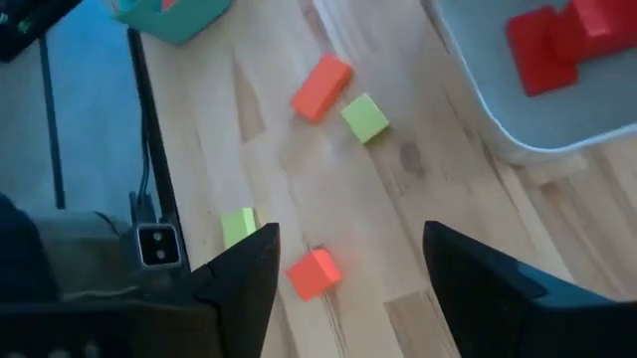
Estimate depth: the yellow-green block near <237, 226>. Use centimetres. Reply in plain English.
The distance from the camera to the yellow-green block near <237, 226> is 30.5 cm.
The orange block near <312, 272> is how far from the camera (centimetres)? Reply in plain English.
The photo places the orange block near <312, 272> at a depth of 25.9 cm.
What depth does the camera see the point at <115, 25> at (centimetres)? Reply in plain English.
The point at <115, 25> has a depth from the camera of 45.0 cm.
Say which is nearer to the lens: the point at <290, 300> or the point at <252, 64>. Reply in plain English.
Looking at the point at <290, 300> and the point at <252, 64>, the camera sits closer to the point at <290, 300>.
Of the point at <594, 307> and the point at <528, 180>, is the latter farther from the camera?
yes
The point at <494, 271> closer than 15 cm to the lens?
yes
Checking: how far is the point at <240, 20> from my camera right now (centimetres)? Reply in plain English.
The depth at the point at <240, 20> is 36.5 cm.
